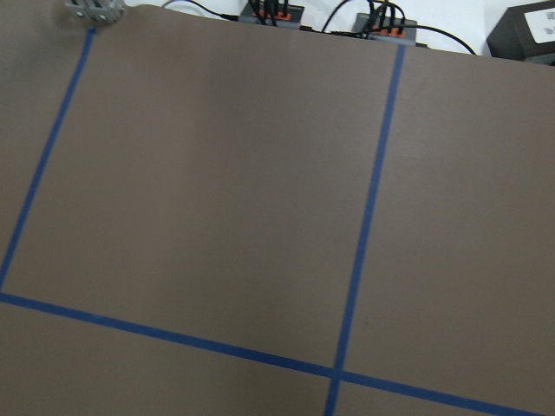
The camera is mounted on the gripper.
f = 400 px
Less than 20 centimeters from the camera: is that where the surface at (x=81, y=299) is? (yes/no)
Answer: no
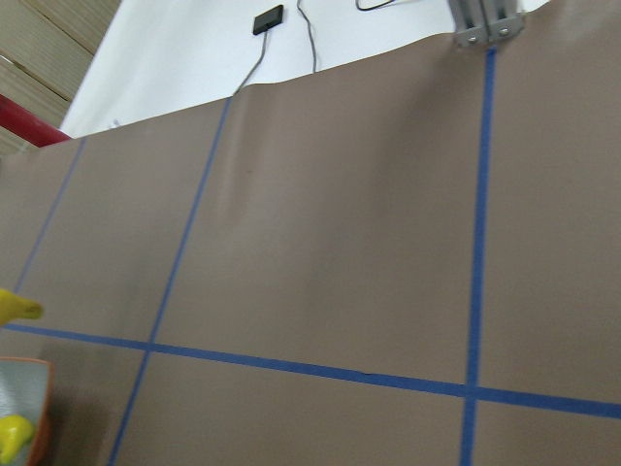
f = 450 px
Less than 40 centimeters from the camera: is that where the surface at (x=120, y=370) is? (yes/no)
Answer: no
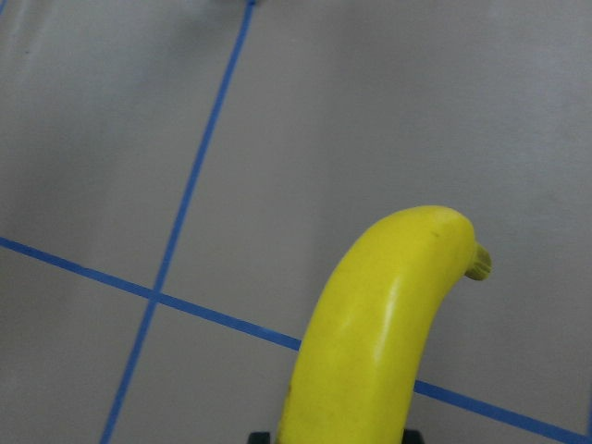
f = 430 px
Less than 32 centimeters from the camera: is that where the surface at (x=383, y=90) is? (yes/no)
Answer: no
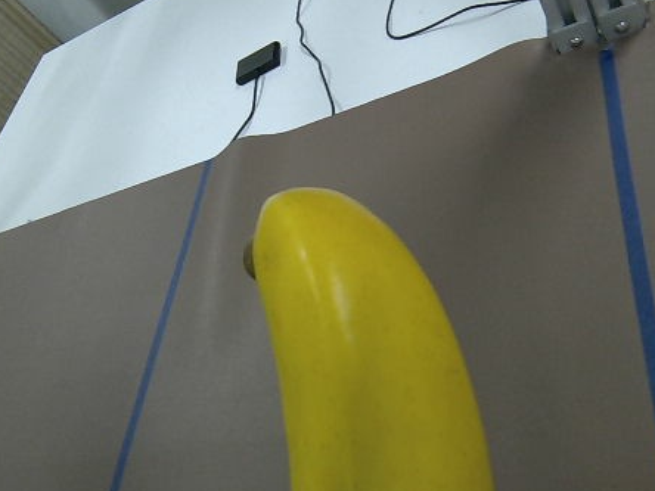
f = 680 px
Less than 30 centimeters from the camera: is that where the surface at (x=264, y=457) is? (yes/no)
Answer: no
